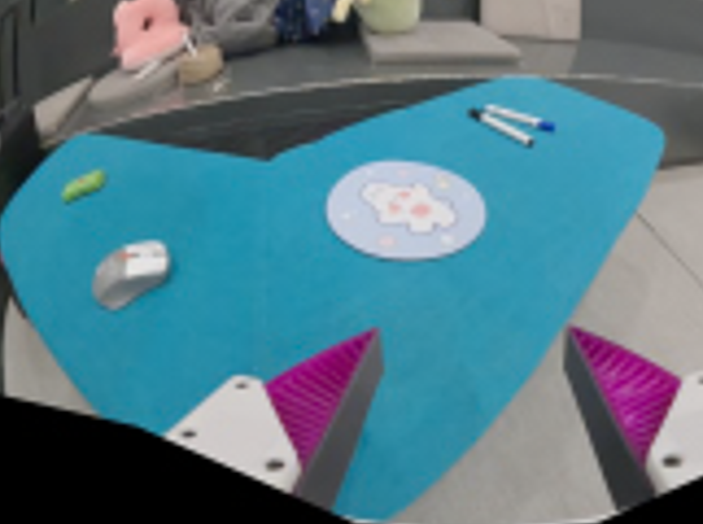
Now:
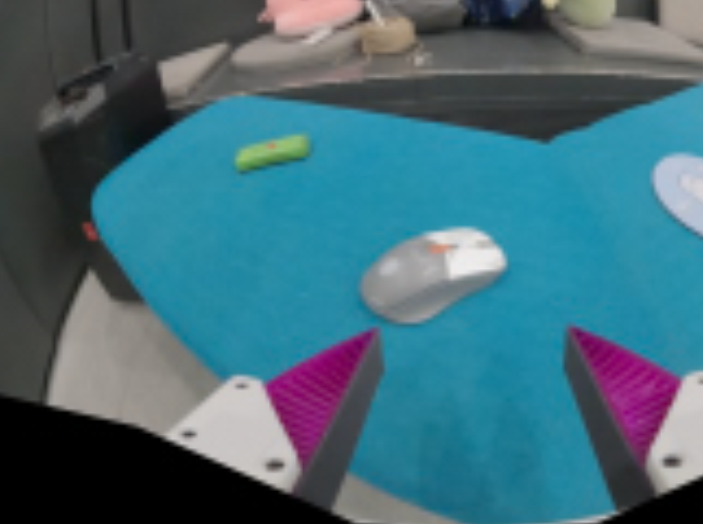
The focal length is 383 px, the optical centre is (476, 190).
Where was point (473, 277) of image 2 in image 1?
[144, 277]
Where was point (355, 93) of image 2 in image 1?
[161, 124]
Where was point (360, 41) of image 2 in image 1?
[178, 72]
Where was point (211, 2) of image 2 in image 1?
[84, 38]
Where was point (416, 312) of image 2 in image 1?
[115, 302]
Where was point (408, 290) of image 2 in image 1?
[106, 285]
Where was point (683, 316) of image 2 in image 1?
[285, 323]
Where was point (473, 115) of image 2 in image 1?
[256, 134]
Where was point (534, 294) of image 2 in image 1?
[181, 294]
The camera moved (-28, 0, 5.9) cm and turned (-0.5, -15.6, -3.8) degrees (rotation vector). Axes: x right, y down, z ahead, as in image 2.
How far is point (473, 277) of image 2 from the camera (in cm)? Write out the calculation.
In image 1: (144, 277)
Lens distortion: too large to triangulate
Depth ≈ 31.3 cm
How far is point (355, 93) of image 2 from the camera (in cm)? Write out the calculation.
In image 1: (161, 124)
Lens distortion: too large to triangulate
Depth ≈ 79.0 cm
